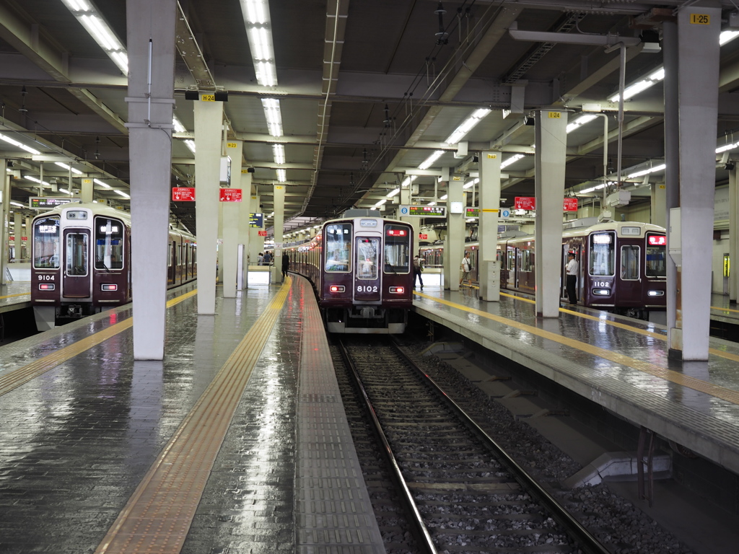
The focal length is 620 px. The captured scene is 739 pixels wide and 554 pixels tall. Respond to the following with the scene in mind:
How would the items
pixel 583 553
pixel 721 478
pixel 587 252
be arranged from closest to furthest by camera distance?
pixel 583 553 < pixel 721 478 < pixel 587 252

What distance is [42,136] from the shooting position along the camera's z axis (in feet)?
73.0

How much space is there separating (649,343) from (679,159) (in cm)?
367

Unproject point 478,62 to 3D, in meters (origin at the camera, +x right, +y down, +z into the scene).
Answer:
(2.18, -4.28, 12.43)

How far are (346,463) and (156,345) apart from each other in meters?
4.95

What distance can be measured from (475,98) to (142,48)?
9.06 metres

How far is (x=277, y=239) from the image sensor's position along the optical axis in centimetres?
3281

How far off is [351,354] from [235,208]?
8.07 m

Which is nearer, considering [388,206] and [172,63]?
[172,63]

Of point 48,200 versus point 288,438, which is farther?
point 48,200

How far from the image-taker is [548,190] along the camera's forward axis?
15273 mm

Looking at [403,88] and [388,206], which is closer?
[403,88]

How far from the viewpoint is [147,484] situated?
4.31 meters

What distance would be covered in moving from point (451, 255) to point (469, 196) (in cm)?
1552

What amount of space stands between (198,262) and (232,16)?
6.41 m

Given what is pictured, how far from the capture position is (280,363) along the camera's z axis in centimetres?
945

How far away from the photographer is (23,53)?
13.2 metres

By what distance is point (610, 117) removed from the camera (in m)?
18.1

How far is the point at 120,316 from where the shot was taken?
14.8 meters

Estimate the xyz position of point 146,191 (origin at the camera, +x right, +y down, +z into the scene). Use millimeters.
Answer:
(-3089, -1183, 8617)

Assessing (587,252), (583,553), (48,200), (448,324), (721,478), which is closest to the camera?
(583,553)

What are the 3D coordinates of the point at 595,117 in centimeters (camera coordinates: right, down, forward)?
(660, -467, 1819)

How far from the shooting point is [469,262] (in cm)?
3067
